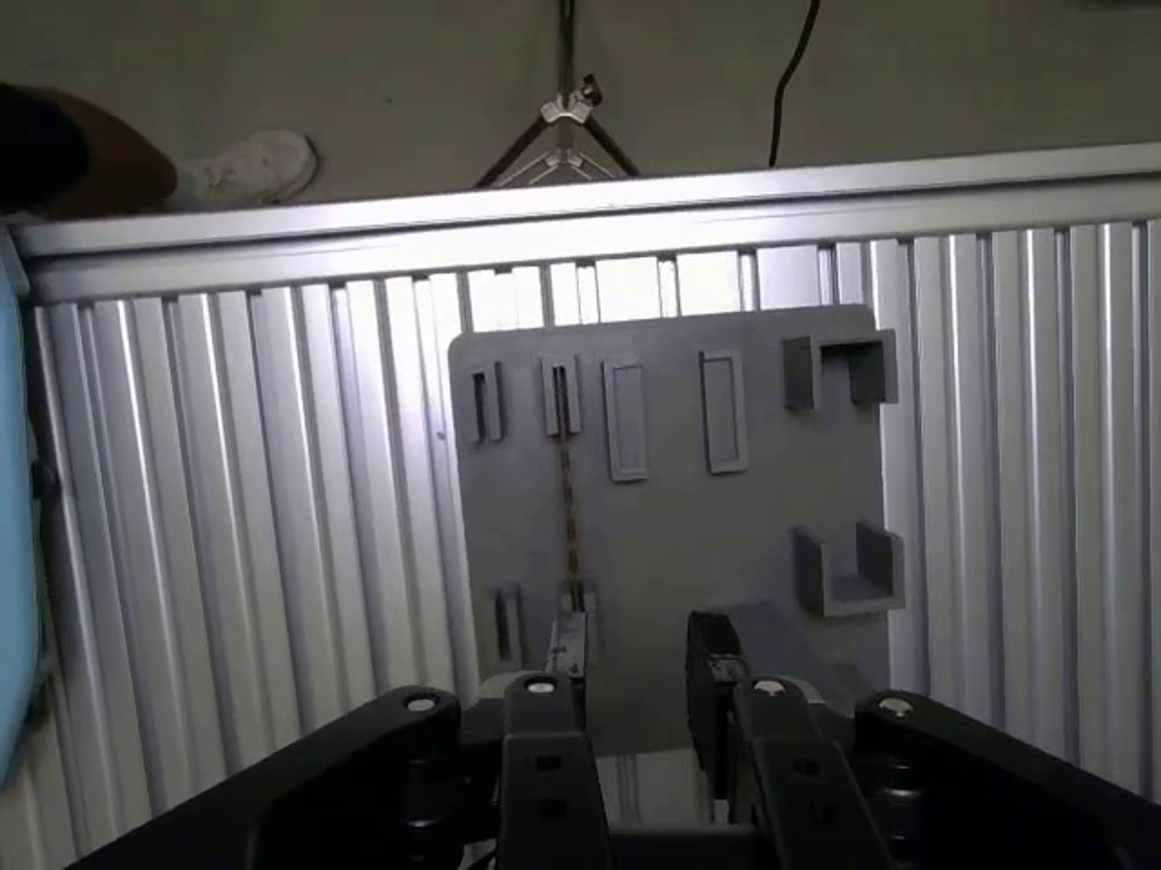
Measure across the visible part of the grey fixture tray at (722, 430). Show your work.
Real span ≈ 20.3 cm
Edges: (469, 549), (880, 517)
Apparent span = √((880 − 469)² + (549 − 517)²) = 412 px
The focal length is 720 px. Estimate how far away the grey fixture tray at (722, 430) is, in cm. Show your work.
Distance from the camera = focal length × real span / apparent span = 720 × 20.3 / 412 = 35.5 cm
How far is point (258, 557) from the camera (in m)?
0.35
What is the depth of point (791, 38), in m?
1.09
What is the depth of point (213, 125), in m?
1.06
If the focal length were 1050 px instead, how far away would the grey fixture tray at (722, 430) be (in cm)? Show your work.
Distance from the camera = focal length × real span / apparent span = 1050 × 20.3 / 412 = 51.7 cm
